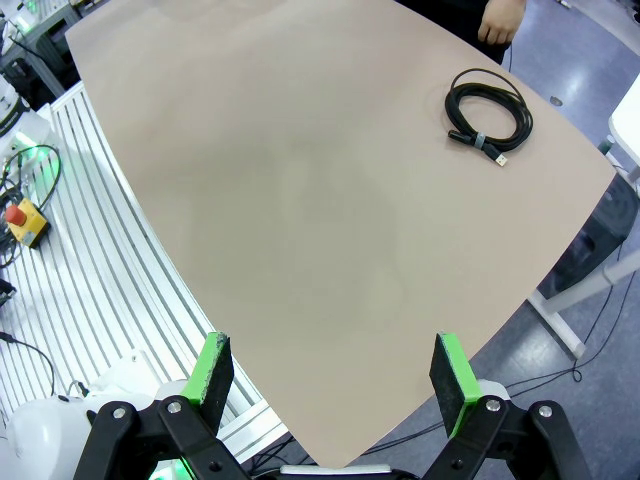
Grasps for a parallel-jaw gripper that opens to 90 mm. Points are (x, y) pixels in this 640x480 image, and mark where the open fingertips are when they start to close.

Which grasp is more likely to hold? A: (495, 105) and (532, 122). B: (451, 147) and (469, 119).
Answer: B

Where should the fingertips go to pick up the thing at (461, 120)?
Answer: [[442, 91], [467, 101]]

